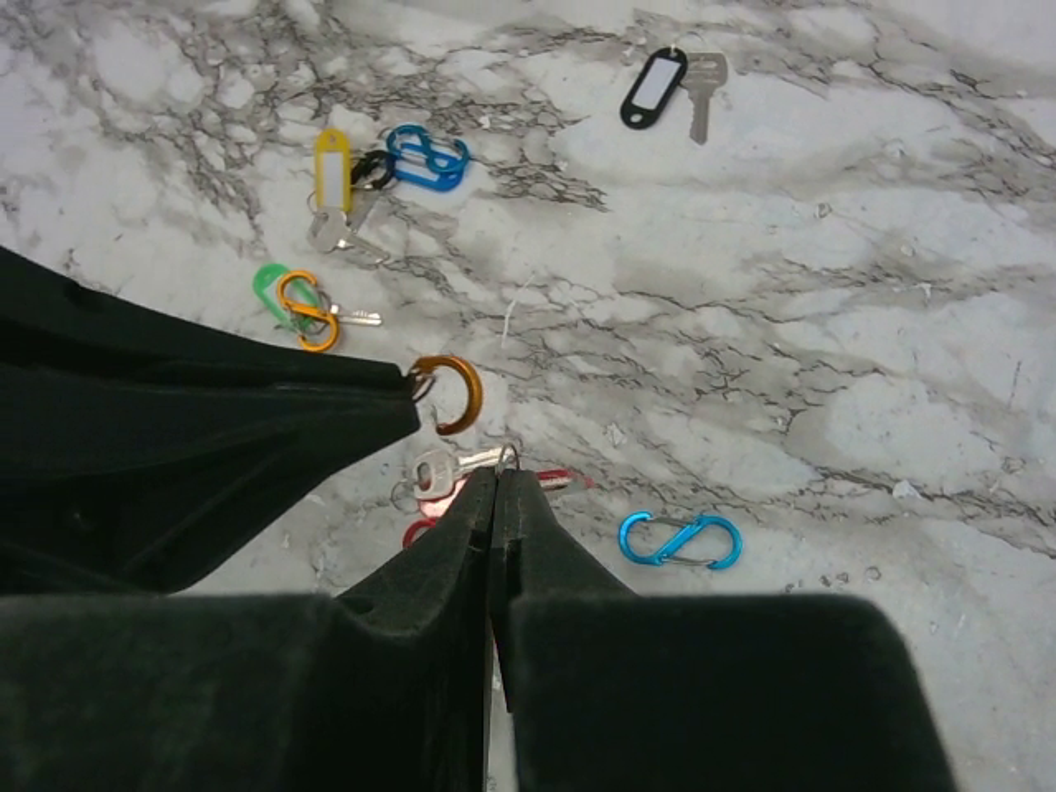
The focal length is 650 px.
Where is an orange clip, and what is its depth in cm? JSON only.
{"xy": [423, 380], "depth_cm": 18.4}
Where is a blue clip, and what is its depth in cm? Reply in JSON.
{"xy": [702, 520], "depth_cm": 28.0}
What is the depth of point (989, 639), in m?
0.249
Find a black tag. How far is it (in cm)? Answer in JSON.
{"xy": [662, 75], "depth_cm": 33.9}
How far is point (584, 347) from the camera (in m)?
0.316
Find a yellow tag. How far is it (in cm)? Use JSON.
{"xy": [332, 144], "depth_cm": 35.6}
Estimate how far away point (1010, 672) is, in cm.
24.5
